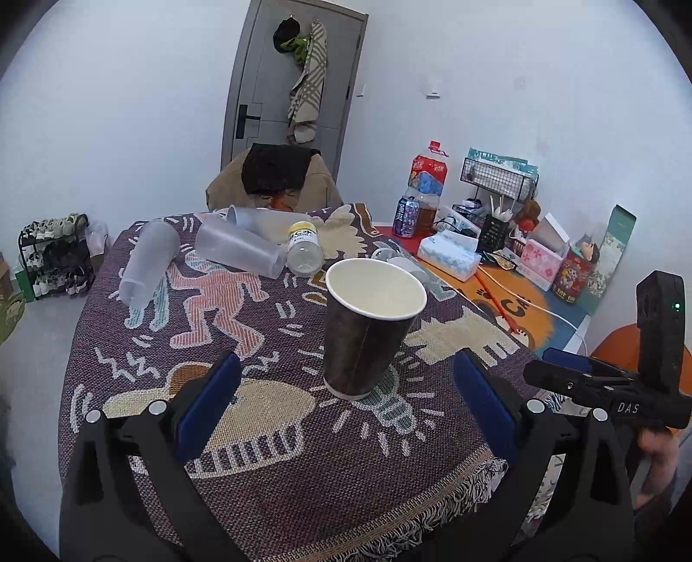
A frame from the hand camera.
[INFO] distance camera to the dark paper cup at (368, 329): 0.197 m
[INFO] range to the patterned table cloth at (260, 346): 0.311 m
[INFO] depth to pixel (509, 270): 0.715 m
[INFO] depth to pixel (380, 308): 0.260 m
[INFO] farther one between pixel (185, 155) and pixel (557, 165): pixel (185, 155)
